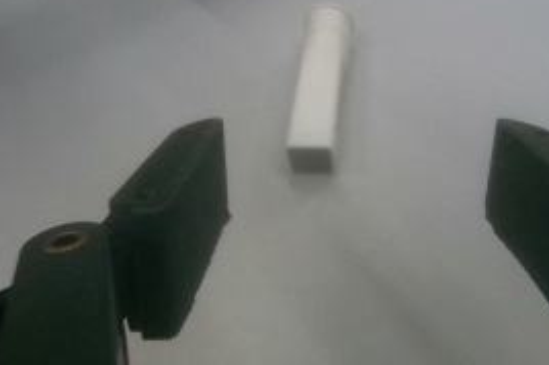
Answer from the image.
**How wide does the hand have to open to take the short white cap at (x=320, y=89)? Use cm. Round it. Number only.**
2

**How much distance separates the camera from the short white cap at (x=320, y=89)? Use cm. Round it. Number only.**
19

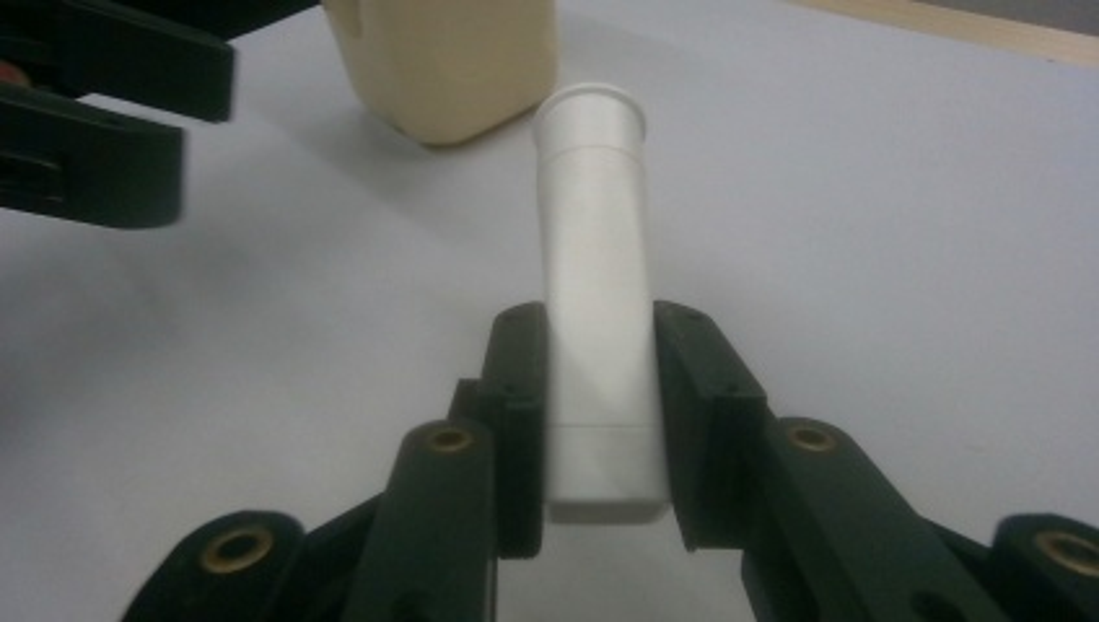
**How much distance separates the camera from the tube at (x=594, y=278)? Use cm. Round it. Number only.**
8

